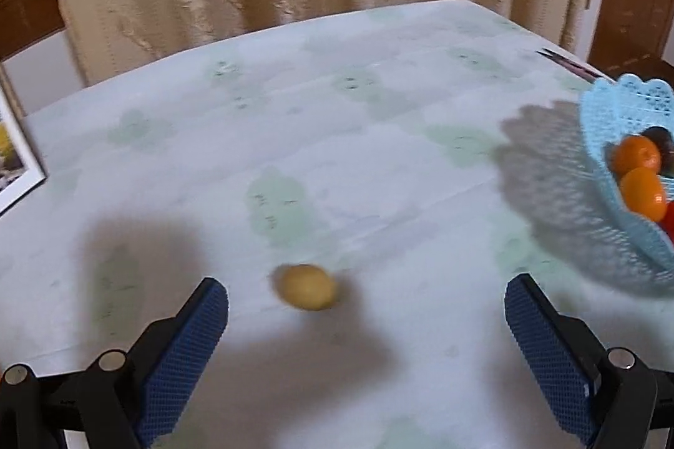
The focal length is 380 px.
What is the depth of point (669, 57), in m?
1.734
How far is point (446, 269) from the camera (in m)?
0.210
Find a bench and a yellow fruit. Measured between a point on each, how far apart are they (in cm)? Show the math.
Bench: at (370, 137), depth: about 29.8 cm
Yellow fruit: at (306, 287), depth: about 18.3 cm
Offset in the image plane: about 9.1 cm
Depth offset = 29.8 - 18.3 = 11.5 cm
Straight-line distance = sqrt(offset in the image plane^2 + depth offset^2) = sqrt(9.1^2 + 11.5^2) = 14.7 cm
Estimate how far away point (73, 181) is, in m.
0.270
